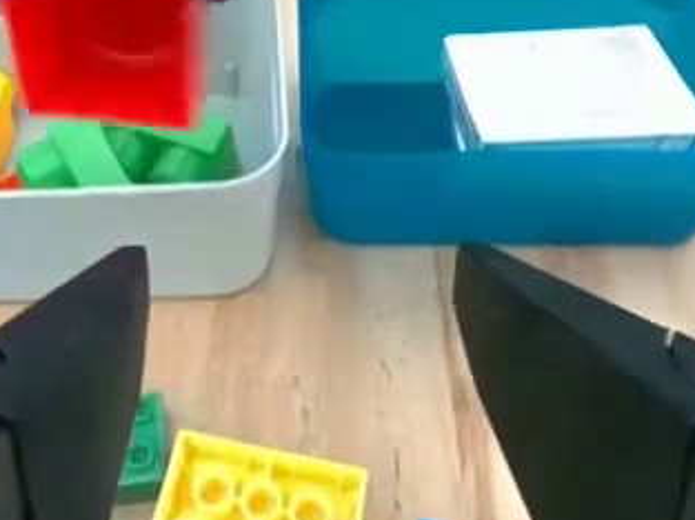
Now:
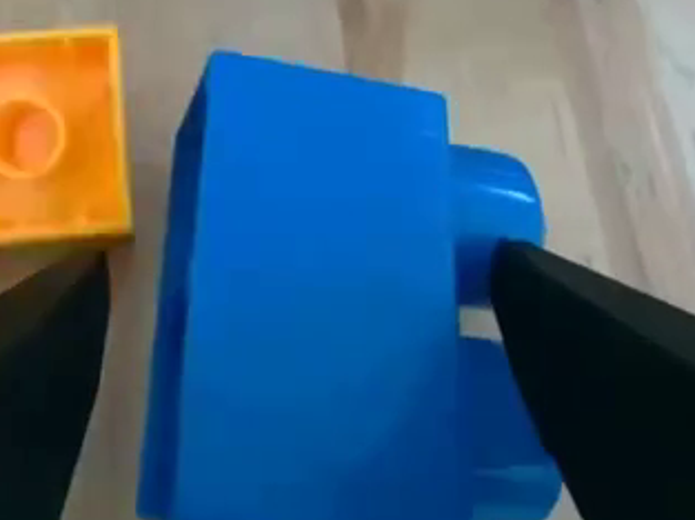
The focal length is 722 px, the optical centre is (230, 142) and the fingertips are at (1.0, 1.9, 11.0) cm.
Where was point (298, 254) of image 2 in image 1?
out of view
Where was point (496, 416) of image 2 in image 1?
out of view
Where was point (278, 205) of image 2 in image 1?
out of view
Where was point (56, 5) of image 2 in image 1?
[292, 394]
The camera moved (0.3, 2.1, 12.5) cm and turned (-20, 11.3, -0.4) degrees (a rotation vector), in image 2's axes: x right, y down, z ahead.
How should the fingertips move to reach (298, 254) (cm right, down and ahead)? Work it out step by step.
In image 1: out of view, so can't triangulate
Estimated depth ≈ 8.9 cm
Right of the camera = (x - centre x) · depth / focal length = (298 - 230) · 8.9 / 722 = 0.8 cm
Down from the camera = (y - centre y) · depth / focal length = (254 - 142) · 8.9 / 722 = 1.4 cm
From the fingertips = (right, down, depth) - fingertips = (0.8, 1.4, 8.9) - (1.0, 1.9, 11.0) = (-0.2, -0.5, -2.1) cm
Between the fingers? maybe
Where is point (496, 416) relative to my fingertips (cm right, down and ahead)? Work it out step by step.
In image 1: out of view, so can't triangulate
Estimated depth ≈ 9.0 cm
Right of the camera = (x - centre x) · depth / focal length = (496 - 230) · 9.0 / 722 = 3.3 cm
Down from the camera = (y - centre y) · depth / focal length = (416 - 142) · 9.0 / 722 = 3.4 cm
From the fingertips = (right, down, depth) - fingertips = (3.3, 3.4, 9.0) - (1.0, 1.9, 11.0) = (2.3, 1.5, -2.0) cm
Between the fingers? maybe
